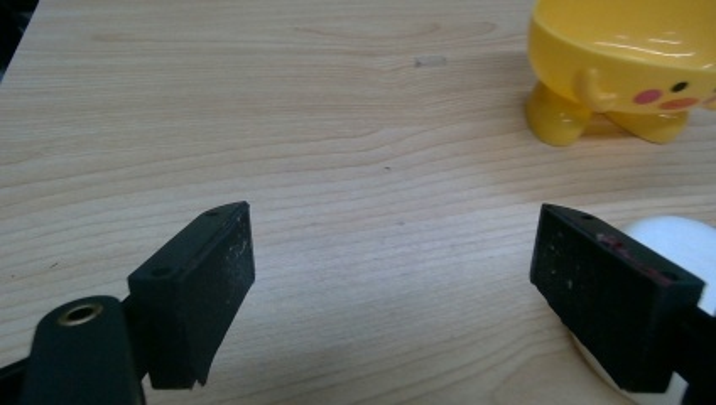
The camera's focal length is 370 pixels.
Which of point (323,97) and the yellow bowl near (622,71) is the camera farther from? point (323,97)
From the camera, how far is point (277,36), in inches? 9.1 in
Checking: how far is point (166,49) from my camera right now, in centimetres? 21.3 cm
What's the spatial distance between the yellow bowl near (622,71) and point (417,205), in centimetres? 10.1 cm
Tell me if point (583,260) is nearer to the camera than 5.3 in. yes
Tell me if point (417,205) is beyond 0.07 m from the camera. yes
